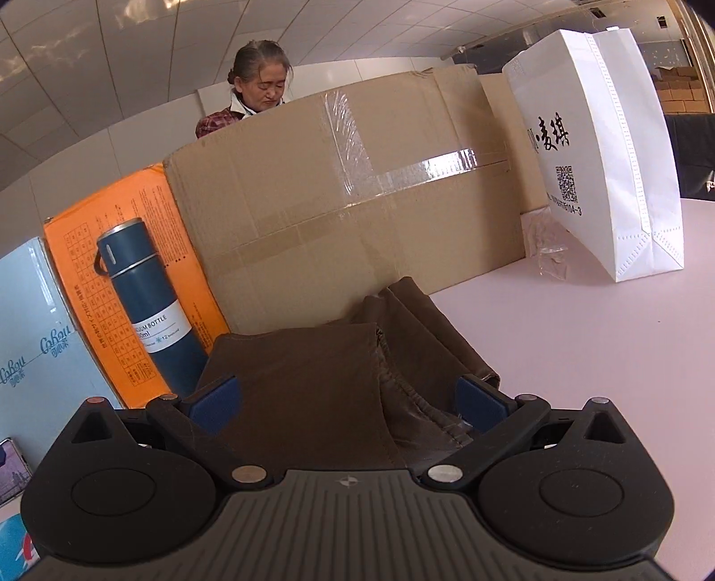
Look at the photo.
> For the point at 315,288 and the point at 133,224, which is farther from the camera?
the point at 315,288
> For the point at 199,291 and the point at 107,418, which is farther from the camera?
the point at 199,291
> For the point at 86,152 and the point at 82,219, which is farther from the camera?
the point at 86,152
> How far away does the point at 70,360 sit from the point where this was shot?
around 33.0 cm
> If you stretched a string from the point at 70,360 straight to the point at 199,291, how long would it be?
around 21.7 cm
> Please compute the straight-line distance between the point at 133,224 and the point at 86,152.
around 409.7 cm
